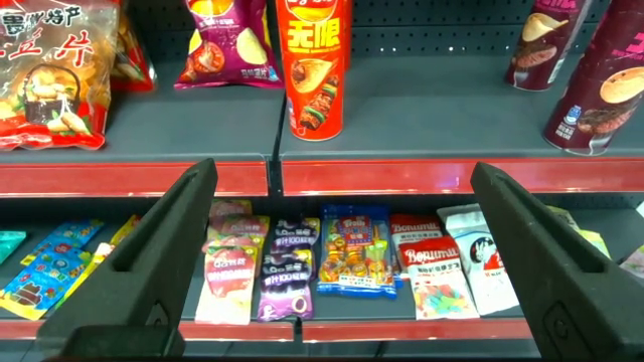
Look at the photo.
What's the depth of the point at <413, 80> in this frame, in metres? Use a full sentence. The depth of the point at <413, 80> is 0.52m.
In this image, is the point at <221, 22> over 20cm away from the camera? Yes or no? Yes.
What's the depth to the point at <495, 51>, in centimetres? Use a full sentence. The point at <495, 51> is at a depth of 58cm.
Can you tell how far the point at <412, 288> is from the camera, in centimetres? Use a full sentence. The depth of the point at <412, 288> is 68cm.
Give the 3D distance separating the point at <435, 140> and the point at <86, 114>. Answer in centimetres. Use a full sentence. Between the point at <435, 140> and the point at <86, 114>, the distance is 41cm.
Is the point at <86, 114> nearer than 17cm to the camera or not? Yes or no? No.
